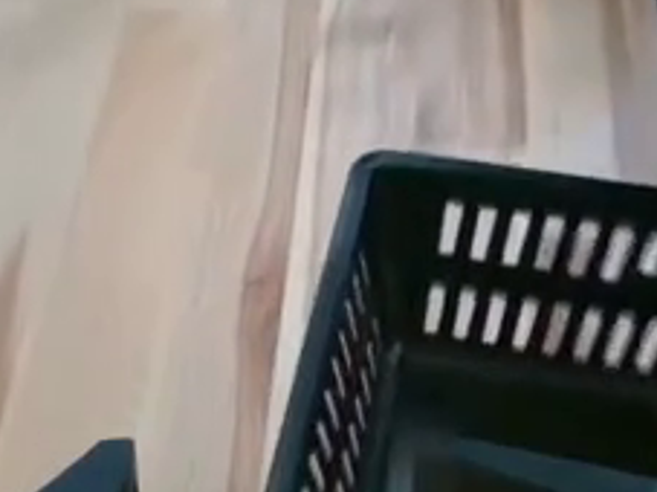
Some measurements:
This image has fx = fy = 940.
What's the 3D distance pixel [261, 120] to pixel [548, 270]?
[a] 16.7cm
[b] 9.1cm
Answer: [a]
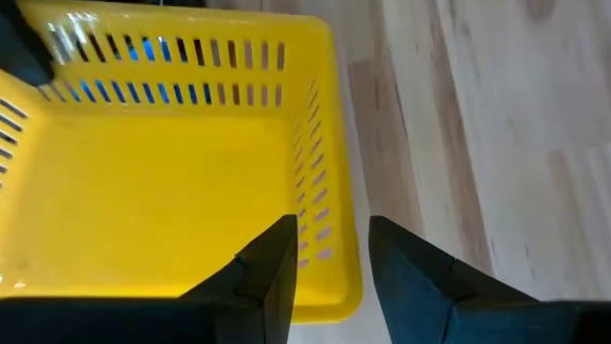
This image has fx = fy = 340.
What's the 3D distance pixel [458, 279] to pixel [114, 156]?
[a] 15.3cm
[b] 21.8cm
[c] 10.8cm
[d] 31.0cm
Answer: [b]
